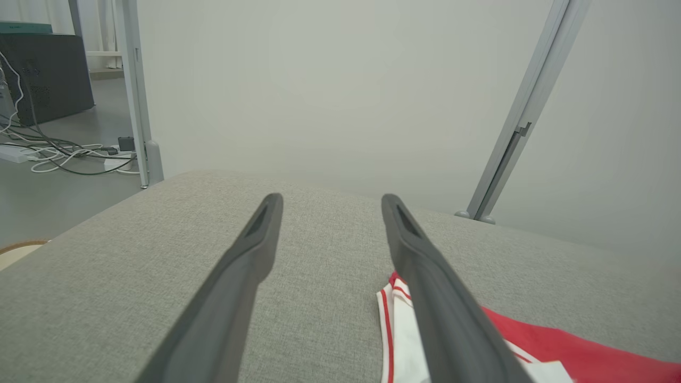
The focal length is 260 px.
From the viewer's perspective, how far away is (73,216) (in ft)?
2.745

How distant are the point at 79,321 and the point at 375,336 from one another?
0.754 feet

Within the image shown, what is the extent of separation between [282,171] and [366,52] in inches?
15.78

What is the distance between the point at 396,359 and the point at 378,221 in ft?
0.656

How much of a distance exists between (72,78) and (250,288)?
204.5cm

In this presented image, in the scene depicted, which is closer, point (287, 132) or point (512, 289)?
point (512, 289)

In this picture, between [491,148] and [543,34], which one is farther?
[491,148]

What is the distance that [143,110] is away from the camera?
82.5 centimetres

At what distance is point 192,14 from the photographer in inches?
25.88

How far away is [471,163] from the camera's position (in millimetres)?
674

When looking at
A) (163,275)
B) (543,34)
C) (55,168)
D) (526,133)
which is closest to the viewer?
(163,275)

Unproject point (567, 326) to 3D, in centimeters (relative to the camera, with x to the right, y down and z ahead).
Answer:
(22.0, 14.0, 24.0)

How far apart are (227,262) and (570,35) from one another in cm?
76.7

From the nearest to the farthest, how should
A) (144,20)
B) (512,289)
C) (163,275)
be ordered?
(163,275), (512,289), (144,20)

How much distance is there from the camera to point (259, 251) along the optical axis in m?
0.077

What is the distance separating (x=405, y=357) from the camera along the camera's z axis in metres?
0.192

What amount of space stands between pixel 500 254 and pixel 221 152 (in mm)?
773

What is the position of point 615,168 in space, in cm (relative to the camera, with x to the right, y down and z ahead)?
(67.8, -3.4, 61.1)

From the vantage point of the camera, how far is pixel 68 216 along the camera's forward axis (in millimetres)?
830

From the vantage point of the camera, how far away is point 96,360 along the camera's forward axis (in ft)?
0.544

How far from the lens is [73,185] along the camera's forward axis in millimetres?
969

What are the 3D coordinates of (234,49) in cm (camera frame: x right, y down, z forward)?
(-27.6, -35.0, 67.5)

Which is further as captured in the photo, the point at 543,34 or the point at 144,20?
the point at 144,20
